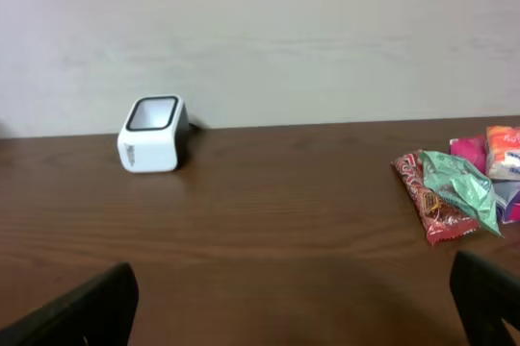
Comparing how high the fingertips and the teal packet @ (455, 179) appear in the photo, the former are lower.
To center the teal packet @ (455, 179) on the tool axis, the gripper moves 186 millimetres to the right and 80 millimetres down.
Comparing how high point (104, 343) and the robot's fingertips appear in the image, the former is lower.
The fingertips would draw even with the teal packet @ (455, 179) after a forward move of 241 millimetres.
